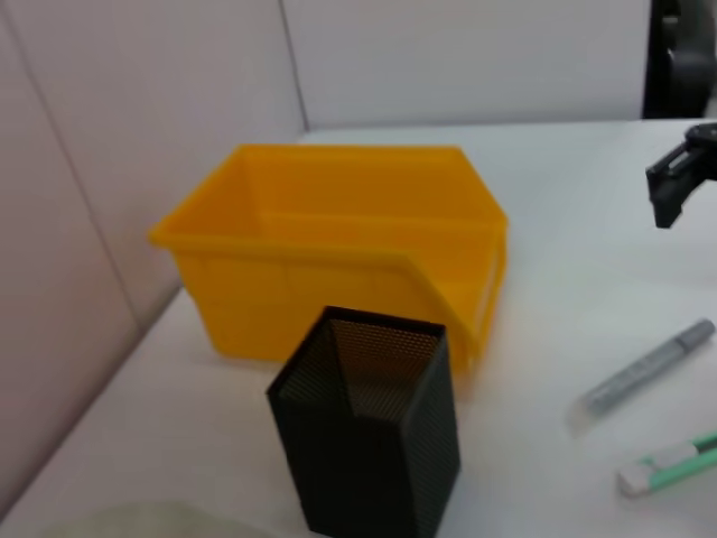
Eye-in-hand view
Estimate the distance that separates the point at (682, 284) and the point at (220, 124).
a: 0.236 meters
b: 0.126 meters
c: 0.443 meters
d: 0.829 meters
c
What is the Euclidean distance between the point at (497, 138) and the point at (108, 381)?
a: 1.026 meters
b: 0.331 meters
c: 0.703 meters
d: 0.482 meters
d
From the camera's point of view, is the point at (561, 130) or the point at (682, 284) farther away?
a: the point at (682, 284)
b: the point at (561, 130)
b
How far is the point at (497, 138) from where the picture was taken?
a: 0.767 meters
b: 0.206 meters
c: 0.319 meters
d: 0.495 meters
a
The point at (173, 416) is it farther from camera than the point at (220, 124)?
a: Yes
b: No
b
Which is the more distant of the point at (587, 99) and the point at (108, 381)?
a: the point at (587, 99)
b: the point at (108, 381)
a
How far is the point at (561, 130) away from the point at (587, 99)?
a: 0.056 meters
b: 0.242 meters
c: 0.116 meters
a
